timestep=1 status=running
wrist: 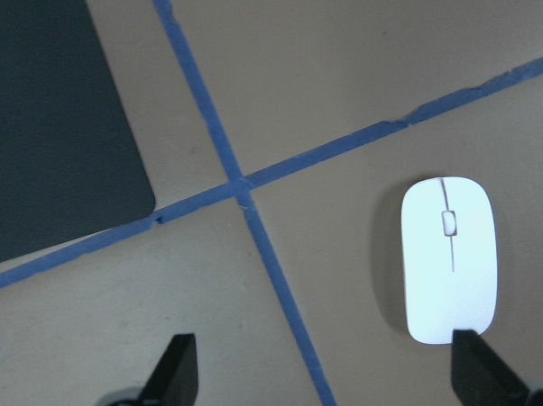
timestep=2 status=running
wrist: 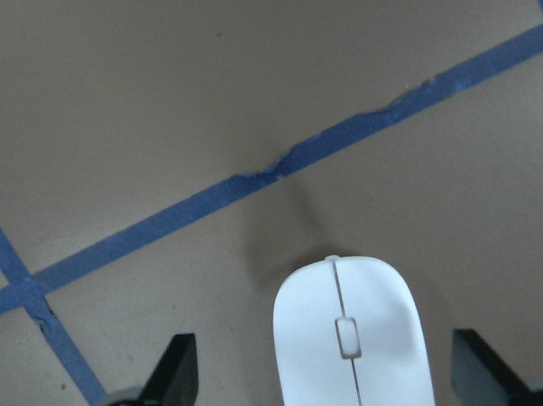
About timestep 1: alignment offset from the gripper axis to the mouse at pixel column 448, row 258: Right by 8 cm, then up by 1 cm
